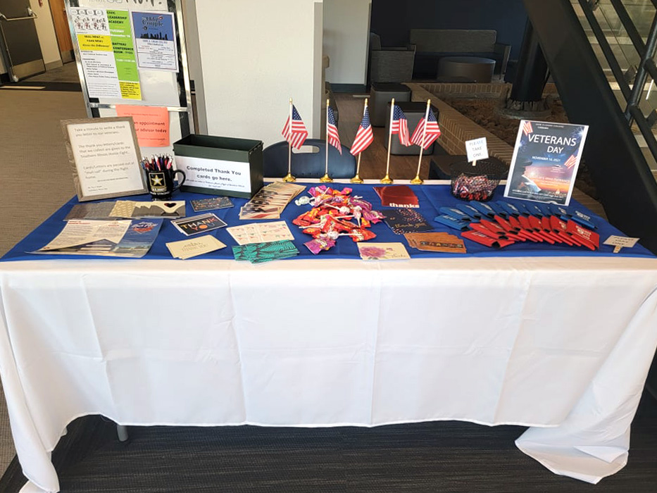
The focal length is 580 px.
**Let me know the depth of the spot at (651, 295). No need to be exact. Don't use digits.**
One hundred forty-eight centimetres

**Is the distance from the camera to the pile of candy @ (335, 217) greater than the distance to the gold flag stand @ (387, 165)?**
No

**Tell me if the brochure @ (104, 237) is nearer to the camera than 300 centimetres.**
Yes

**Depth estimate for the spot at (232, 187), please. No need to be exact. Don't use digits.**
One hundred seventy-seven centimetres

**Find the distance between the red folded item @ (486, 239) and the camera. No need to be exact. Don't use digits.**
One hundred fifty-seven centimetres

